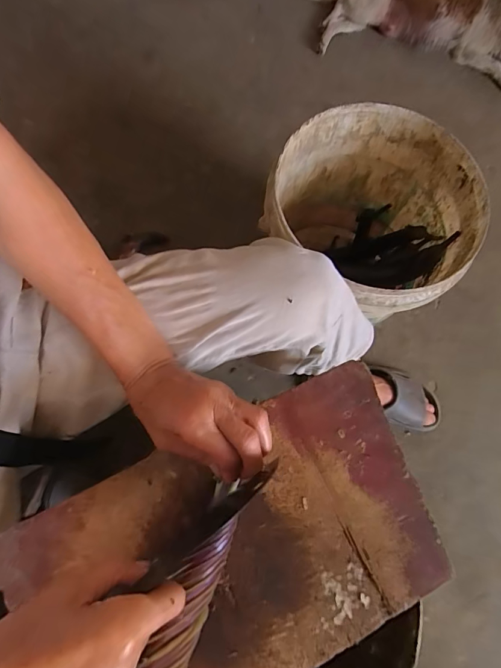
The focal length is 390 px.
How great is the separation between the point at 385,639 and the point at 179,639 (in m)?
0.219

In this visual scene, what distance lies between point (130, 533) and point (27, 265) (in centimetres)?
24.2

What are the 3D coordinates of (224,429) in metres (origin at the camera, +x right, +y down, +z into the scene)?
(-0.020, 0.077, 0.323)

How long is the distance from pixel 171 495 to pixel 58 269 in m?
0.221

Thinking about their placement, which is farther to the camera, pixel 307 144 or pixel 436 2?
pixel 436 2

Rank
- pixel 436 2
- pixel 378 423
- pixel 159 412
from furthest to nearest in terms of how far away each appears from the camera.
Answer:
pixel 436 2 > pixel 378 423 > pixel 159 412

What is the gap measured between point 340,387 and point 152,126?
2.920 ft

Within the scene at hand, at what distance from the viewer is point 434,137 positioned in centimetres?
52.8

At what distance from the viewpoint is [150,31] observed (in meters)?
0.888

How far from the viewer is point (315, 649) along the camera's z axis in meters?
0.337

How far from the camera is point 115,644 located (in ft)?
0.726

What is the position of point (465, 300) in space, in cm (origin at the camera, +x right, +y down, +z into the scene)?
(45.6, -7.2, 79.8)

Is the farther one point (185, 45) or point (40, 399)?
point (185, 45)

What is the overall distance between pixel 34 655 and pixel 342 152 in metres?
0.648

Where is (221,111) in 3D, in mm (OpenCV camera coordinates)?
(-69, -540, 909)

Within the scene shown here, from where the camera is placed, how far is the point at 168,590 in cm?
26.0

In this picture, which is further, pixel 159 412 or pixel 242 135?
pixel 242 135

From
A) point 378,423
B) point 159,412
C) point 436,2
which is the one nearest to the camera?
point 159,412

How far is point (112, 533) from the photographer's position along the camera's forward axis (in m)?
0.356

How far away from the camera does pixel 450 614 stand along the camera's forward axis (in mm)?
666

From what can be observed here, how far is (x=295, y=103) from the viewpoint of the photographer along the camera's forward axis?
2.954 feet

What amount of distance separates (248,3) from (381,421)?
1.055m

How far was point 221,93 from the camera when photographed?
2.990 feet
